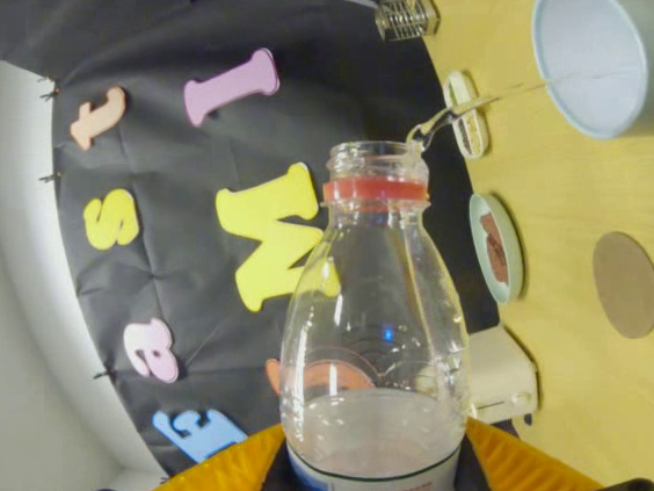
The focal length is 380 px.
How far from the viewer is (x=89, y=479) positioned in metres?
1.261

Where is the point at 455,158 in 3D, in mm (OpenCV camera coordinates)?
(275, -223, 780)

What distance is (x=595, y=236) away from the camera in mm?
264

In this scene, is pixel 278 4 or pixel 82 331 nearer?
pixel 278 4

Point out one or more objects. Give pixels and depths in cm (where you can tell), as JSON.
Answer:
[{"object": "cream-coloured box", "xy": [504, 374], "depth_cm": 50.6}, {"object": "small round dish", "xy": [495, 246]}, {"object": "round brown coaster", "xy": [625, 284], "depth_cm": 22.1}, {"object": "little ribbed glass jar", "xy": [408, 16]}, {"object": "bottle", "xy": [373, 383], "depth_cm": 9.3}]

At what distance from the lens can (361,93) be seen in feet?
2.717

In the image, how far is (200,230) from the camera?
3.366 feet

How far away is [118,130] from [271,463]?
1.285 metres

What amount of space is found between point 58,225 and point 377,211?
1.635 meters

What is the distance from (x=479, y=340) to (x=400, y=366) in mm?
603

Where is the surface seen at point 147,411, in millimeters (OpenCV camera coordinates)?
(-721, 715, 1231)

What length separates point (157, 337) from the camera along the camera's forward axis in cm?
114.5

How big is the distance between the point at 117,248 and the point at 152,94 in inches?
22.73

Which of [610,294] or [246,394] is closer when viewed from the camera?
[610,294]

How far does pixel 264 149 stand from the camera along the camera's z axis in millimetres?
925

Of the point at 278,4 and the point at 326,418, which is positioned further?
the point at 278,4

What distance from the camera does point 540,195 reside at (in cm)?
38.2

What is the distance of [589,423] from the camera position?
310 millimetres
